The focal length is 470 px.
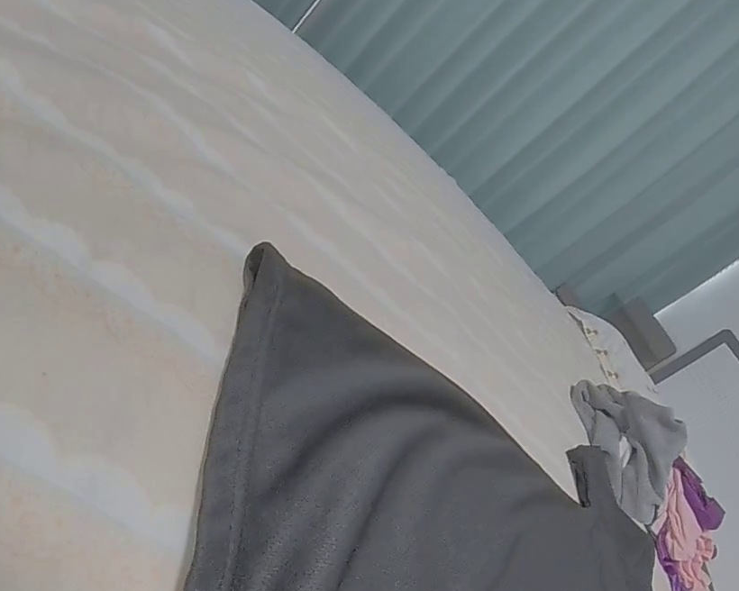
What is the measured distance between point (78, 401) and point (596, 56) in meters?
1.854

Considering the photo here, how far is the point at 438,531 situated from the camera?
205mm

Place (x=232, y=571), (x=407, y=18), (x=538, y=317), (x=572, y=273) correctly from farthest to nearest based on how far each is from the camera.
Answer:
(x=572, y=273) > (x=407, y=18) > (x=538, y=317) > (x=232, y=571)

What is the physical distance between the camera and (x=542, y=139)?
1.669m

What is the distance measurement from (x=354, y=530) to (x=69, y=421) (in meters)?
0.109

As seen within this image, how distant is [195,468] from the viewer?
131 millimetres

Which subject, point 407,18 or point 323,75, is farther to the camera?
point 407,18

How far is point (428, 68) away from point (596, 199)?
77.4 cm

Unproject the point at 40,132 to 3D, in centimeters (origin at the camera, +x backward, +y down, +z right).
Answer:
(-18.0, -8.3, -14.2)

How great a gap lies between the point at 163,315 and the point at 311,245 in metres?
0.156

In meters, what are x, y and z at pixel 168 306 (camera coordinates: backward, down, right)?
(-0.170, 0.002, -0.076)

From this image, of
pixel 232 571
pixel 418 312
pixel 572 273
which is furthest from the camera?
pixel 572 273

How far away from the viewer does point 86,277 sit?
5.80 inches

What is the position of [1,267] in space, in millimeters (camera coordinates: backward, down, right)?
(-121, -15, -114)

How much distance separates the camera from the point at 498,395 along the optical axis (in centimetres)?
41.7

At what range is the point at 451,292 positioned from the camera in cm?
50.7

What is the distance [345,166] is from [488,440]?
1.086 feet

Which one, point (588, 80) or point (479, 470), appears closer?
point (479, 470)

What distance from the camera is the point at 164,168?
238 mm

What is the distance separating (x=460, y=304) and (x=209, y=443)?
1.287 feet

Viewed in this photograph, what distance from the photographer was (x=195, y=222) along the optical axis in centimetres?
22.5

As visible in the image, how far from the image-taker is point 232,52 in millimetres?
534

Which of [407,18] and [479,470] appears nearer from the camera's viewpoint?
[479,470]
